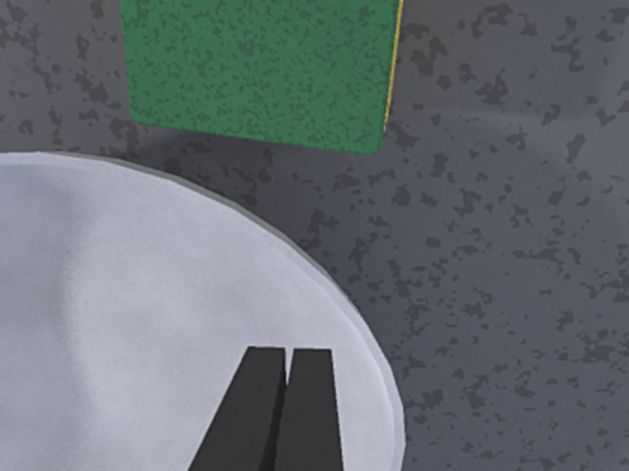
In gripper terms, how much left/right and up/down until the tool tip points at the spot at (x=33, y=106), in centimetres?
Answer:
Left by 9.0 centimetres, up by 0.1 centimetres.
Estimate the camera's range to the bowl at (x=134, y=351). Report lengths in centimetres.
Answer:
27.6 centimetres.
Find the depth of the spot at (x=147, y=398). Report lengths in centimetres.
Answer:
29.0 centimetres.
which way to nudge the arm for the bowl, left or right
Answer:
Left.
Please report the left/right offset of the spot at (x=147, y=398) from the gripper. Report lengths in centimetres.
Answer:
Left by 7.6 centimetres.
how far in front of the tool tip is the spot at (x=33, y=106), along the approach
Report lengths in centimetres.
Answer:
14.1 centimetres.
